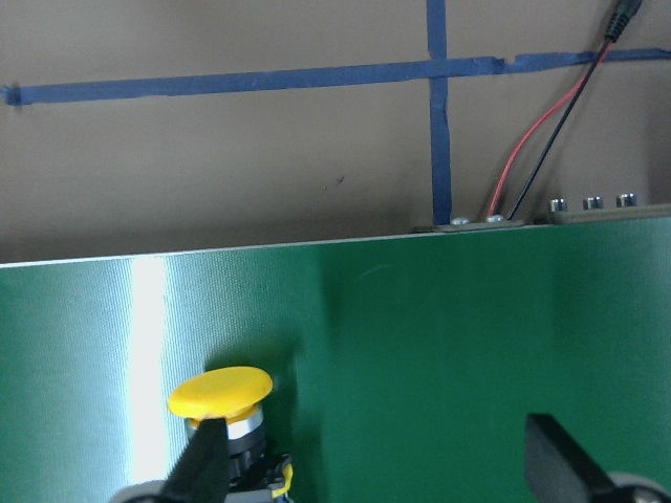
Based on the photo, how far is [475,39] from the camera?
263mm

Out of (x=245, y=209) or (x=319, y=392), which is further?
(x=245, y=209)

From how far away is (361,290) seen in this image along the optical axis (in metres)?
0.200

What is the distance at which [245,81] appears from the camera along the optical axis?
0.268 meters

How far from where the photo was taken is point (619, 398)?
0.652 feet

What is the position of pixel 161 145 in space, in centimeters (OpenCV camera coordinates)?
(-10.1, -5.8, 27.2)

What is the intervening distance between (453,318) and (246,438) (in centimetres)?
9.6

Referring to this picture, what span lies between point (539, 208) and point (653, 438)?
12.3 cm

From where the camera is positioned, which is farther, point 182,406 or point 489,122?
point 489,122

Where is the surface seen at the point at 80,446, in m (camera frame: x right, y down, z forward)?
(-0.113, 0.086, 0.208)

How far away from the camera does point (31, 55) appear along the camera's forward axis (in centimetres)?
27.1

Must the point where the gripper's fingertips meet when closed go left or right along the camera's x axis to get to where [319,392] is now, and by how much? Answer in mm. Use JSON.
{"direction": "left", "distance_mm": 20}

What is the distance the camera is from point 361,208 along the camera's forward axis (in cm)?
26.9

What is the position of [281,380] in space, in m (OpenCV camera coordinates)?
(-0.025, 0.056, 0.204)

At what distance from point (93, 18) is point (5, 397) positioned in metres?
0.203

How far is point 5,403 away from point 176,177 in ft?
0.445

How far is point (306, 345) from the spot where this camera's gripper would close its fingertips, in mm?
54

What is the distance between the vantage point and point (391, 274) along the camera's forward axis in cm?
19.9

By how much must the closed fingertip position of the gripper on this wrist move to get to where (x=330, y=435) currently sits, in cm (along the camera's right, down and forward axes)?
(-1.5, 1.9, 4.4)

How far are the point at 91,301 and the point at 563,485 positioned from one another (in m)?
0.185

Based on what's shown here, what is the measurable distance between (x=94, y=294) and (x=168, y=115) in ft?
0.378

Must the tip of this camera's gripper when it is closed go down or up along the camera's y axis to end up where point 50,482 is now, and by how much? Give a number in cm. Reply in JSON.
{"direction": "down", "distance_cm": 4.2}

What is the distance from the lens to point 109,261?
202 mm

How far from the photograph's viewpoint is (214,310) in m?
0.203

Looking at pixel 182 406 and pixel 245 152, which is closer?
pixel 182 406
